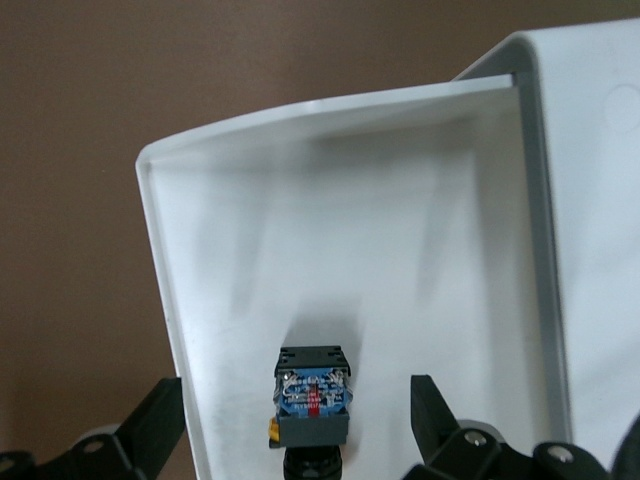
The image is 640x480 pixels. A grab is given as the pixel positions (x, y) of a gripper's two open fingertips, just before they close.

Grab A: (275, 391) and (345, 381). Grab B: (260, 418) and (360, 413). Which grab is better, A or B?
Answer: B

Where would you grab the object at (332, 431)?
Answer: [[254, 388], [368, 389]]

